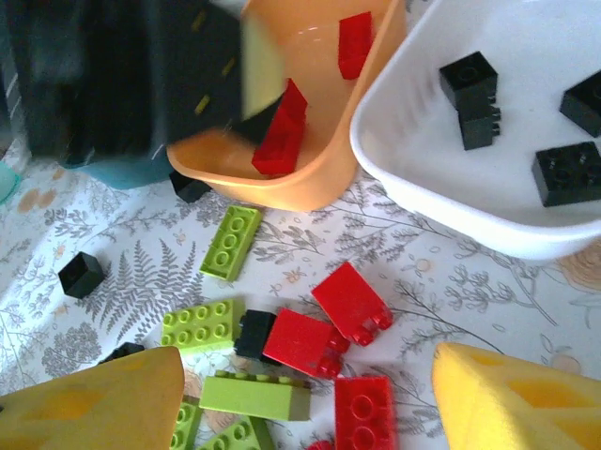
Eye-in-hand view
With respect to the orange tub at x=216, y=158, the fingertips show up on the right side of the frame.
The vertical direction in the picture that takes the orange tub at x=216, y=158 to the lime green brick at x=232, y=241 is down.
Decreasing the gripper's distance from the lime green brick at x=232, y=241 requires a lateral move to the left.
